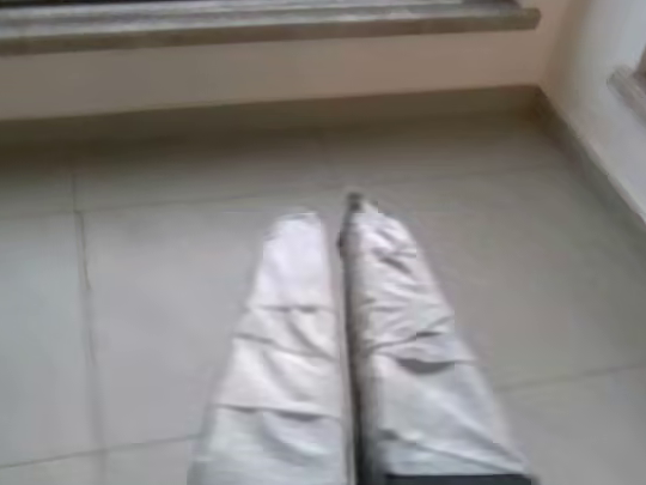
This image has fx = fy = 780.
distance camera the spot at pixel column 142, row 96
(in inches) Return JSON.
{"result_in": 68.0}

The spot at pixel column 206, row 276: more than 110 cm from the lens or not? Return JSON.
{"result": true}

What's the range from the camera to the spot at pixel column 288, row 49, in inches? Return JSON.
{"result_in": 69.2}

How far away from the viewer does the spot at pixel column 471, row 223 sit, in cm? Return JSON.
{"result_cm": 174.4}

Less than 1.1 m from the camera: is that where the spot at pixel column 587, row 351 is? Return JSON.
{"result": false}

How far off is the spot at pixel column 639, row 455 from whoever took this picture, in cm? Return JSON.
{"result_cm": 136.9}

